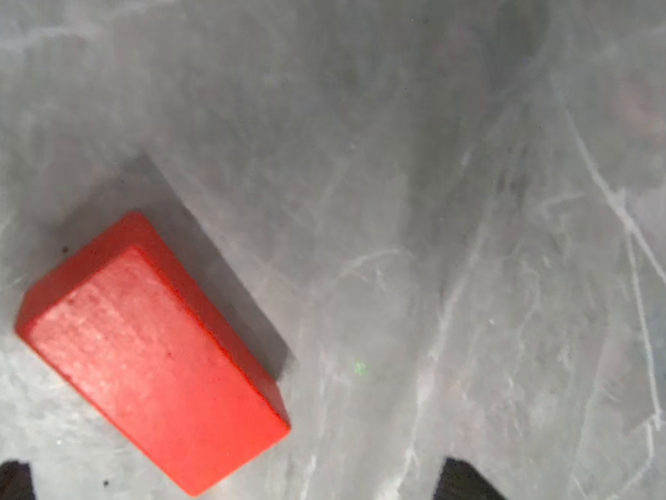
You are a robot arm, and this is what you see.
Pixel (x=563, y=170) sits 0.13 m from the camera.
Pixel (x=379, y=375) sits 0.15 m from the camera.
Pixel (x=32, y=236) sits 0.09 m from the camera.
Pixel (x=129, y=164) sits 0.09 m from the camera.
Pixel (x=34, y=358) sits 0.11 m from the camera.
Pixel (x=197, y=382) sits 0.11 m from the camera.
